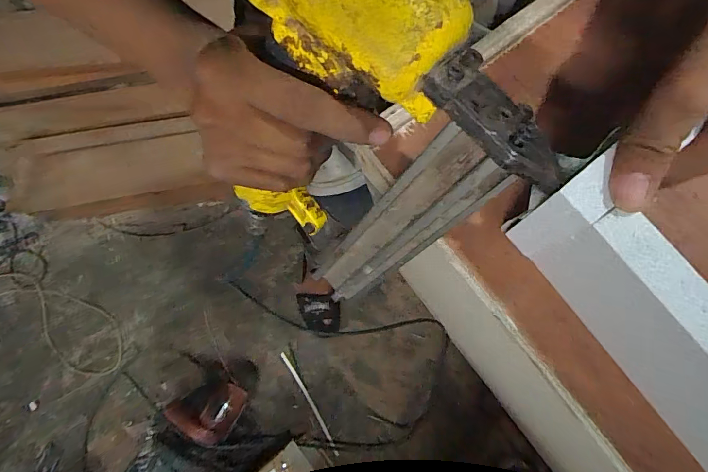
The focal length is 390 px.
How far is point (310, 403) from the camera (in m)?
1.087
